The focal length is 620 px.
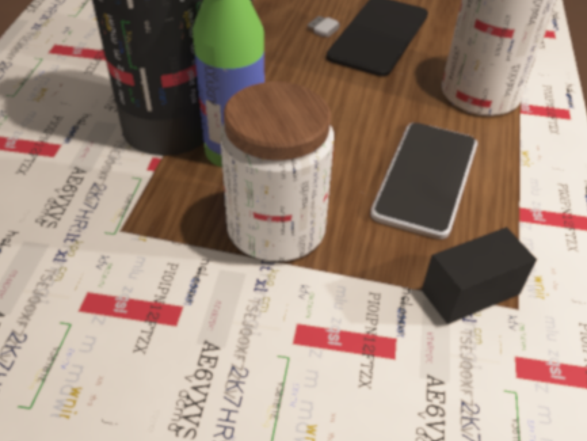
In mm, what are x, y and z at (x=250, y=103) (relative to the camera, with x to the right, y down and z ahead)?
(-31, -82, 456)

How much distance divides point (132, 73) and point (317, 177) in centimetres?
19.5

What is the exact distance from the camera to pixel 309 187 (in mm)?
457

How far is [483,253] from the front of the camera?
46.2 cm

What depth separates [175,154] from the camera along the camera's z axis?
0.60m

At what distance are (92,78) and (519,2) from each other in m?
0.43

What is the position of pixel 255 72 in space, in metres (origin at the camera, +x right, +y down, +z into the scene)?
(-0.031, -0.120, 0.529)

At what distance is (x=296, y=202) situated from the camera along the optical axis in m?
0.46

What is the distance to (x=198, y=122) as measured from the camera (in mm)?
592

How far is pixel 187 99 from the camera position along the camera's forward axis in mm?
567

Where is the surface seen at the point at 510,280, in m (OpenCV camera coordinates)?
(0.163, 0.045, 0.463)

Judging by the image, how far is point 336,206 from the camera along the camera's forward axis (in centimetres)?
55.6

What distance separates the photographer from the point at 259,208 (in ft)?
1.52

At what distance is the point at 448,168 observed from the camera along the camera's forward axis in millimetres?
584
